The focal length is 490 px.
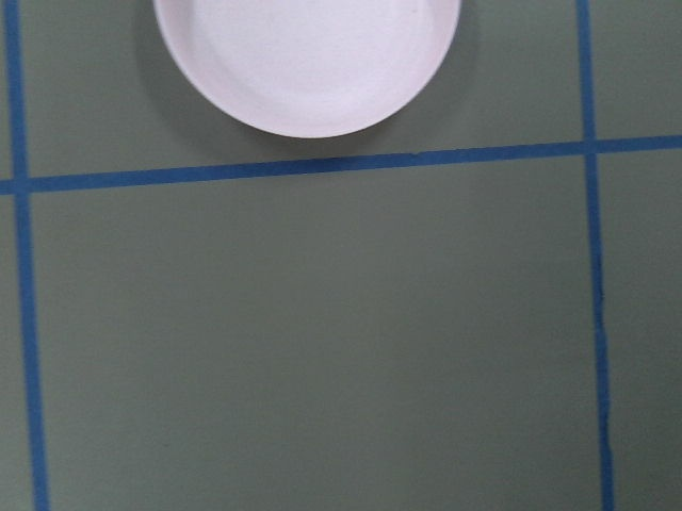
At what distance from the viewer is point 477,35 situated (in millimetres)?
359

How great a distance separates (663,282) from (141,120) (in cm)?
40.1

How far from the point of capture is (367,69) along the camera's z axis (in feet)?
1.142

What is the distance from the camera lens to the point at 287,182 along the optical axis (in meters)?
0.348

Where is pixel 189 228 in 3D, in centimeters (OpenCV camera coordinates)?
(-10.5, -2.0, 34.2)

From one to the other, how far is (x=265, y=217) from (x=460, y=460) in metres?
0.228

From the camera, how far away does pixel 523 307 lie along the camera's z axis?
1.203 ft

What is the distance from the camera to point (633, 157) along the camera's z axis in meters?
0.373

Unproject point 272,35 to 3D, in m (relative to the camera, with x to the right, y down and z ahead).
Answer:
(-0.048, -0.154, 0.342)

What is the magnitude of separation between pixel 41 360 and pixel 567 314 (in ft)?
1.230

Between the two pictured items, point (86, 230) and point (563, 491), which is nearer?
point (86, 230)

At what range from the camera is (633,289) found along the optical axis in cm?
37.5

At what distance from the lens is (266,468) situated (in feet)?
1.149

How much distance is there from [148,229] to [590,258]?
1.055ft

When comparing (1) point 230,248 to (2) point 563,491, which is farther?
(2) point 563,491

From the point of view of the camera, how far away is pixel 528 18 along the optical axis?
0.363m

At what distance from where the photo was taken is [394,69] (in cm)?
34.5

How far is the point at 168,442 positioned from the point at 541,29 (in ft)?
1.313

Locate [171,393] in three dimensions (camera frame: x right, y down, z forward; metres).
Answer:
(-0.118, 0.094, 0.343)

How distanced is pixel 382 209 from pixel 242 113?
115mm

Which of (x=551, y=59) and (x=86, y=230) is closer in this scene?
(x=86, y=230)
